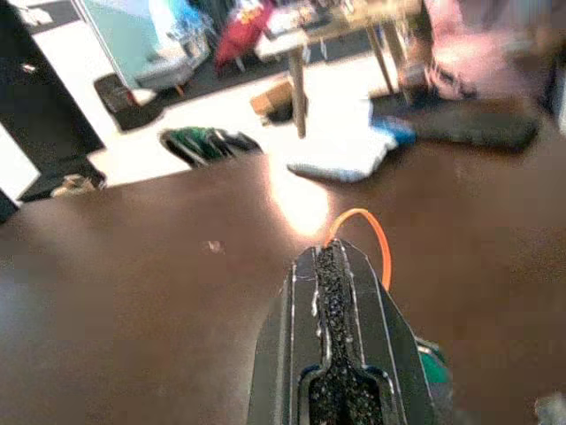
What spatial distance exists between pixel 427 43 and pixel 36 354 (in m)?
1.05

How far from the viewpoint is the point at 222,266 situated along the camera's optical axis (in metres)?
0.42

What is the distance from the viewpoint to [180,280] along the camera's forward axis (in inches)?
16.81

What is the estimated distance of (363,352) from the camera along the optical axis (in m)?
0.07

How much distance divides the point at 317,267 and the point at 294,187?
1.434 feet

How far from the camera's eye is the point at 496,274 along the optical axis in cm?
30.9

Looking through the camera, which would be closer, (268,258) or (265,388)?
(265,388)

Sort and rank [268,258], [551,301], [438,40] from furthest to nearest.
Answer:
1. [438,40]
2. [268,258]
3. [551,301]

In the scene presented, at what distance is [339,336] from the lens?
0.231ft

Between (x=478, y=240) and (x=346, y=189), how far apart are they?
7.04 inches

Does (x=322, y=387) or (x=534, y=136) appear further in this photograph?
(x=534, y=136)

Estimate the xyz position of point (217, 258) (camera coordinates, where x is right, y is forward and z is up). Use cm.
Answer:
(-8.3, 44.0, -5.8)

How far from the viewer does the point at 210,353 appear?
328mm

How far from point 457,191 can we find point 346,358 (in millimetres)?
395

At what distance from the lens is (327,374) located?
0.213ft

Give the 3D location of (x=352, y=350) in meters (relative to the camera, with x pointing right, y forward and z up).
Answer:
(0.013, 0.067, -0.026)

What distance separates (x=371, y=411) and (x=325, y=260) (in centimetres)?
3.8

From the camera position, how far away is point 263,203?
515 millimetres

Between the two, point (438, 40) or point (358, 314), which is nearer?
point (358, 314)

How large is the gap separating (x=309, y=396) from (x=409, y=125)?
534 millimetres

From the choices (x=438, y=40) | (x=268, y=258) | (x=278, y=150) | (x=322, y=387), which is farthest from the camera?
(x=438, y=40)

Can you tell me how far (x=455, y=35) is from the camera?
857 mm

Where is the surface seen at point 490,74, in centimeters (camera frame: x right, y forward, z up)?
(48.1, 83.6, 32.0)
